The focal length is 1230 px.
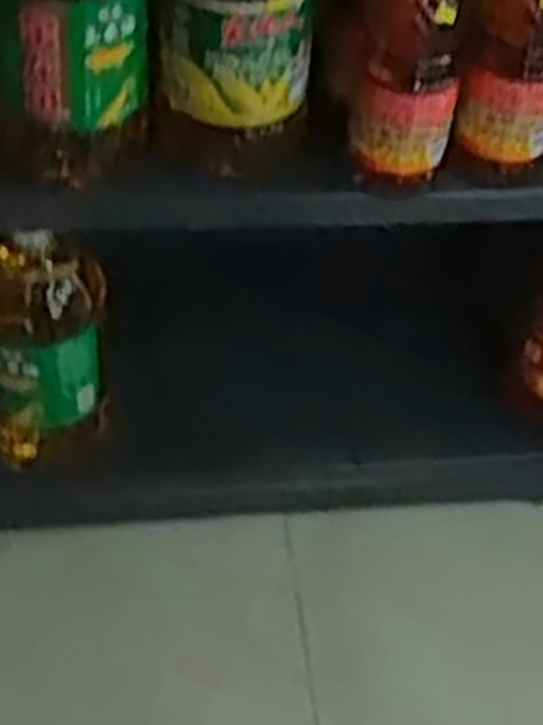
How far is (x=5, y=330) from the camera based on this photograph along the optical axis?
55.12 inches

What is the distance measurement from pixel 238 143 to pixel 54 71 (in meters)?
0.20

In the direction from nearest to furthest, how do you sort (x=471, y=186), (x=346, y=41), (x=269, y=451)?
(x=346, y=41) < (x=471, y=186) < (x=269, y=451)

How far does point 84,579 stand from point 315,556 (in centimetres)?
30.7

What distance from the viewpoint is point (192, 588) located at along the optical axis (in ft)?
5.36

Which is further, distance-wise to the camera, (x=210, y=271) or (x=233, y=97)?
(x=210, y=271)

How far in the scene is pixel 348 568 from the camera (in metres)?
1.67

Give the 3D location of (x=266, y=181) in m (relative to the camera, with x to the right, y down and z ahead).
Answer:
(-0.005, -0.189, 1.284)

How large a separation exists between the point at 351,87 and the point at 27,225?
0.38 meters

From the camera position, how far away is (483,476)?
163.1cm

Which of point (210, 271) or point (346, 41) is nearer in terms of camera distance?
point (346, 41)

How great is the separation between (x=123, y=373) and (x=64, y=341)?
0.10 m

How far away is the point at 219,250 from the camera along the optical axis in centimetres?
135.1

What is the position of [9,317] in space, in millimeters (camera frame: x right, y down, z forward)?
(-295, -51, 1401)

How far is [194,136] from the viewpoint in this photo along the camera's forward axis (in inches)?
49.14

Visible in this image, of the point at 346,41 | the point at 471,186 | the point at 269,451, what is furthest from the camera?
the point at 269,451

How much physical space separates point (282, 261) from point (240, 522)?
44.7 centimetres

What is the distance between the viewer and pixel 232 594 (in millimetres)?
1631

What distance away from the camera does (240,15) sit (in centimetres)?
116.6

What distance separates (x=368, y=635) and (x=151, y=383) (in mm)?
458

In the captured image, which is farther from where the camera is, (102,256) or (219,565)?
(219,565)

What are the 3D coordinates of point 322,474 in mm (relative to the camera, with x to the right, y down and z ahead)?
(66, 144, 1585)

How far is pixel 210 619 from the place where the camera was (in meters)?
1.63
